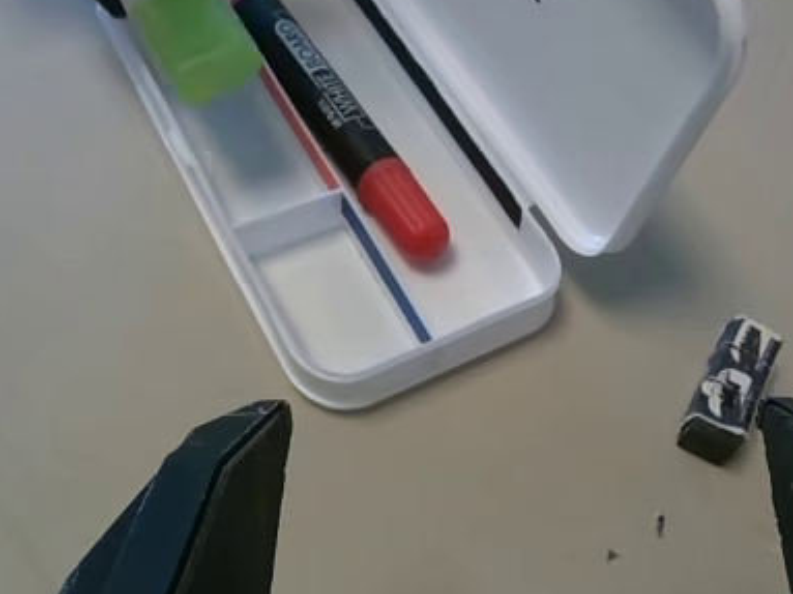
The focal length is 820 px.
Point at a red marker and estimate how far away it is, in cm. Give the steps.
Pixel: (390, 195)
Endpoints: (319, 139), (363, 108)
Size in the image = sqrt((363 - 319)^2 + (139 - 108)^2) = 54 px
True size ≈ 1.7 cm
Distance from the camera = focal length * true size / size in the image = 820 * 1.7 / 54 = 25.8 cm
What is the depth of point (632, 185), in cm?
21.7
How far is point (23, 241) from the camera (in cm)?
24.1
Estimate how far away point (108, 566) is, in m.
0.083
